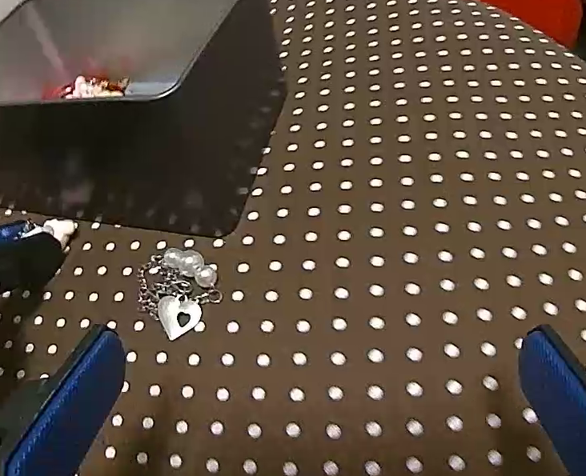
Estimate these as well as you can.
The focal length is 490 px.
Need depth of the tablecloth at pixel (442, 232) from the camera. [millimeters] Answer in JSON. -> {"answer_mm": 173}
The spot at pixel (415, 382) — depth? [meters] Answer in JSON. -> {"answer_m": 0.144}
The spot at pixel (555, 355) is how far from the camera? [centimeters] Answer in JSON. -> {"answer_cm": 9.2}
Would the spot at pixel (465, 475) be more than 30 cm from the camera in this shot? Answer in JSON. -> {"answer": false}
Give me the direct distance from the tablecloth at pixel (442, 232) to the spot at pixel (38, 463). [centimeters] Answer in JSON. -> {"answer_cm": 14.7}
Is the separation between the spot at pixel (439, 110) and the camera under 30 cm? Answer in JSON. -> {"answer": true}
